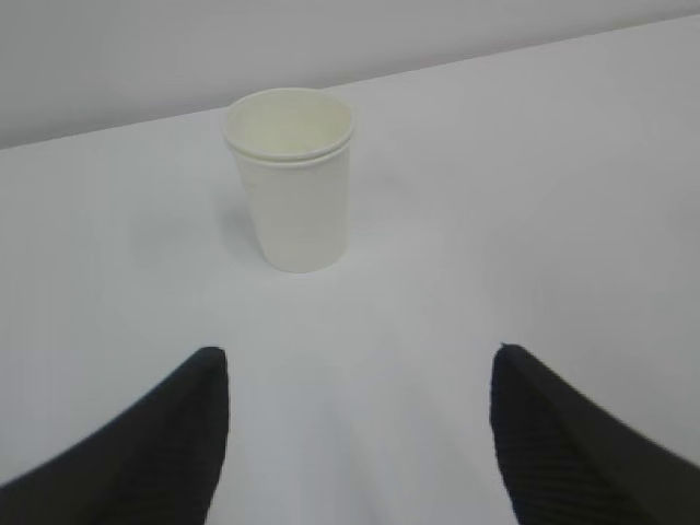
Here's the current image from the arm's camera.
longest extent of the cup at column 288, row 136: 10.5 centimeters
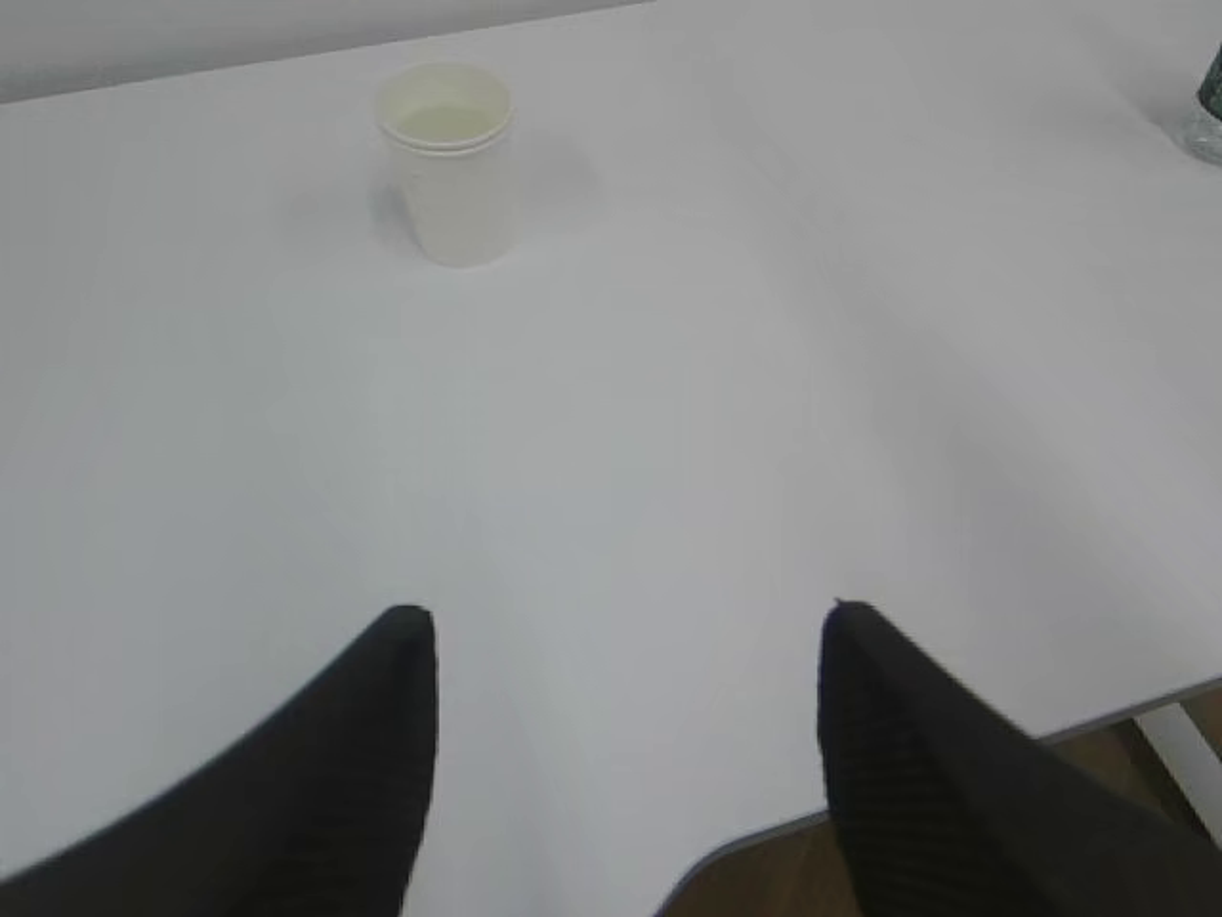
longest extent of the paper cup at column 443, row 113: 10.3 centimeters
